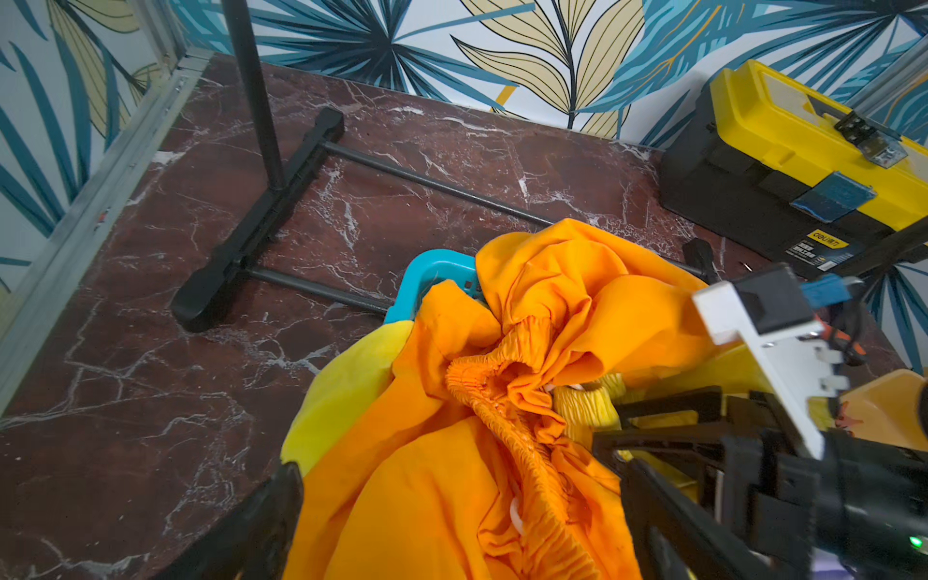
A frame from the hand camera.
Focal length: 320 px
> How much space is there between your fingertips and the orange cloth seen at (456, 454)?
[1] 10 cm [2] 1 cm [3] 5 cm [4] 2 cm
1
